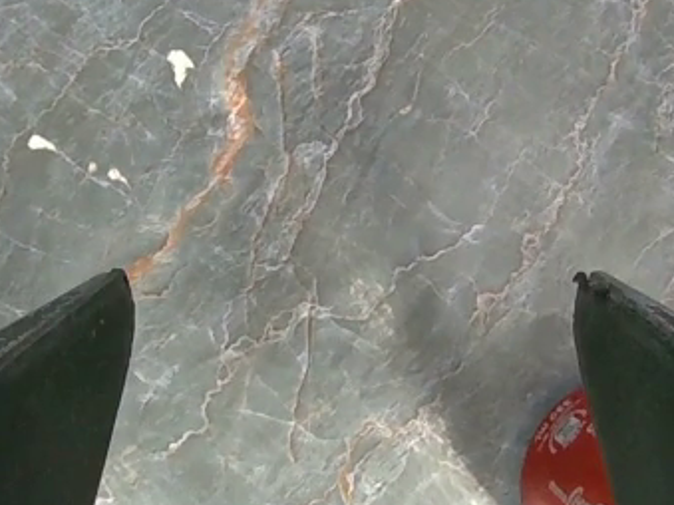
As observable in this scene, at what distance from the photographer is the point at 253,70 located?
23.6 cm

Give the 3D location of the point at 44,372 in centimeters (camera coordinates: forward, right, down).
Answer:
(11.0, -4.1, 1.7)

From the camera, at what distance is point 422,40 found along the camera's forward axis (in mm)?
238

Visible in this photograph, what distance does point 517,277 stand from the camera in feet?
0.786

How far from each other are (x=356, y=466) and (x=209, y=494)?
0.145 ft

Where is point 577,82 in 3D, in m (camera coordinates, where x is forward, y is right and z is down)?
(0.241, 0.076, -0.054)

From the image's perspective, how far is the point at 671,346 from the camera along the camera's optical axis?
10.5 centimetres

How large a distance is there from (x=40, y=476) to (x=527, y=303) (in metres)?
0.165

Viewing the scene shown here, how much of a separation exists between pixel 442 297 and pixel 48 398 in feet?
0.482

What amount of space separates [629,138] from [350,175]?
0.089 meters

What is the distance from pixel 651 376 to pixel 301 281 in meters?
0.138

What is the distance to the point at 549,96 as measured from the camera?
24.0 centimetres

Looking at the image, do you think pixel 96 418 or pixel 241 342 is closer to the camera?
pixel 96 418

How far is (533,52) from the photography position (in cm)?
24.0

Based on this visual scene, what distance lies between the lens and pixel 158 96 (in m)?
0.234

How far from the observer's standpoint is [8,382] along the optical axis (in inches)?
3.90

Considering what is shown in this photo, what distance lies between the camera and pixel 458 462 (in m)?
0.238

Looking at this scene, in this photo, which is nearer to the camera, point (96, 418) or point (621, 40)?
point (96, 418)

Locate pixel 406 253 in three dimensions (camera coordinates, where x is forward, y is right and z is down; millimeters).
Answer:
(238, 21, 0)

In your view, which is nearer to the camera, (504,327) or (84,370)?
(84,370)

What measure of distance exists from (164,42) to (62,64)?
3.1 centimetres
